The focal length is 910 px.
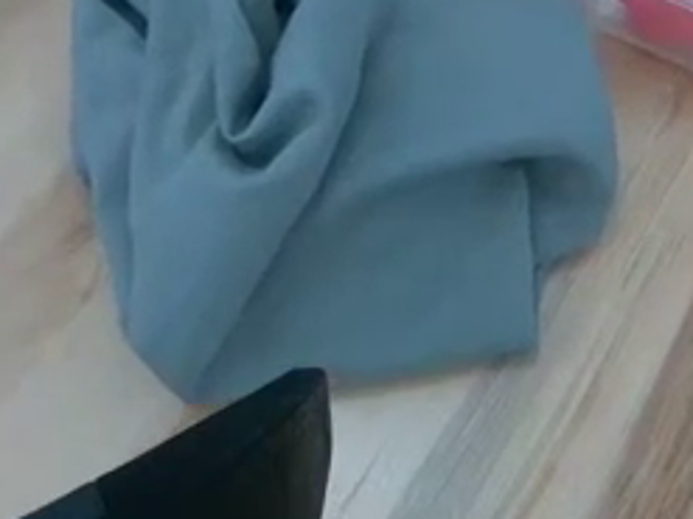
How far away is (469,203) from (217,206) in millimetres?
82

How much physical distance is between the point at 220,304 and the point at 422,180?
0.074m

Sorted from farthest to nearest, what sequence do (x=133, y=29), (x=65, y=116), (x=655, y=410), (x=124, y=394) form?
1. (x=65, y=116)
2. (x=133, y=29)
3. (x=124, y=394)
4. (x=655, y=410)

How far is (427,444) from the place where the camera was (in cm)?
30.7

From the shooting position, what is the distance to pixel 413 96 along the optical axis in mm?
309

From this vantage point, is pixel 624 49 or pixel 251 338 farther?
pixel 624 49

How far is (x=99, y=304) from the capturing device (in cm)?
33.9

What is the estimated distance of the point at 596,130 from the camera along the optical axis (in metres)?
0.300

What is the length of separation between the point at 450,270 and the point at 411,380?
1.64 inches

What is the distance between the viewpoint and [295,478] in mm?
95

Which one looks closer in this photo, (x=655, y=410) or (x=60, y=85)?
(x=655, y=410)

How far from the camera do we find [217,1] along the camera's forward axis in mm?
297

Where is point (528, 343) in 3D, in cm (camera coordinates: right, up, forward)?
(6.2, -2.8, 30.3)

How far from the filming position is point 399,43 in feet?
1.067

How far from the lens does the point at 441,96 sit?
306 mm

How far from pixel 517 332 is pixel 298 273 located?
7.5 centimetres

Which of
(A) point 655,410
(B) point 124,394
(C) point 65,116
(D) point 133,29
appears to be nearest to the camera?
(A) point 655,410

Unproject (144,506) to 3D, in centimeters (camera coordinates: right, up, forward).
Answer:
(-1.5, -1.9, 7.4)

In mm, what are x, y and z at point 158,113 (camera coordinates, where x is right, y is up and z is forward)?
(-60, 48, 313)

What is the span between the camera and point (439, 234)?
0.302m

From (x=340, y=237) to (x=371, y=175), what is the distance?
0.022 m

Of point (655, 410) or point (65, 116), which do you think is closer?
point (655, 410)

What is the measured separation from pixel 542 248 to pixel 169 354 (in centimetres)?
12.9
